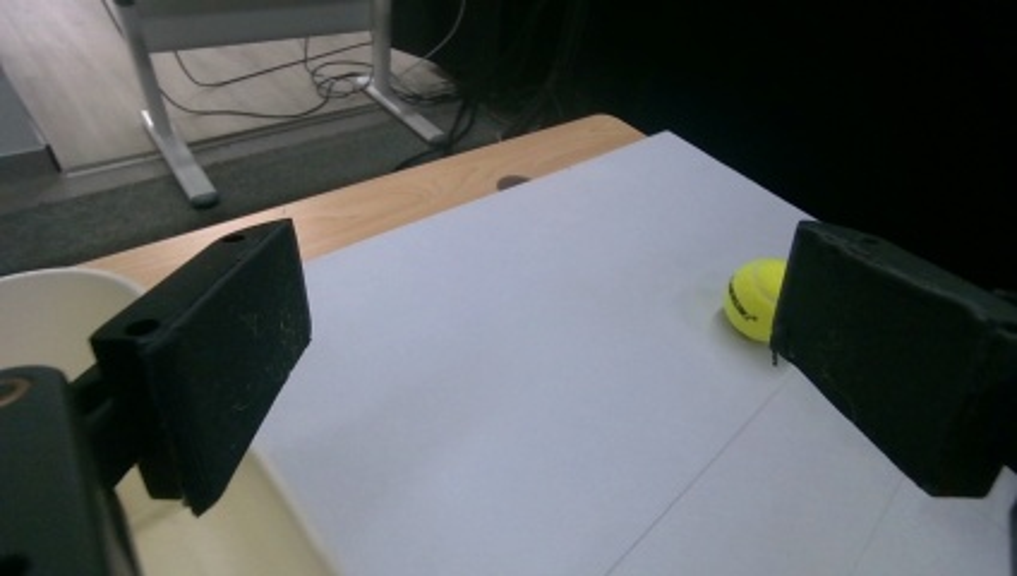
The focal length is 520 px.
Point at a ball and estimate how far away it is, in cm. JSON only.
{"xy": [754, 296], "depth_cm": 39.3}
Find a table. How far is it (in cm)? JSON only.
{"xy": [545, 298], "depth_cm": 42.1}
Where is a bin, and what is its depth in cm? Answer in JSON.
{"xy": [49, 313], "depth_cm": 18.4}
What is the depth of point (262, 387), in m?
0.080
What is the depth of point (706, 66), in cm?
126.0
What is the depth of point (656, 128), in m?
1.450
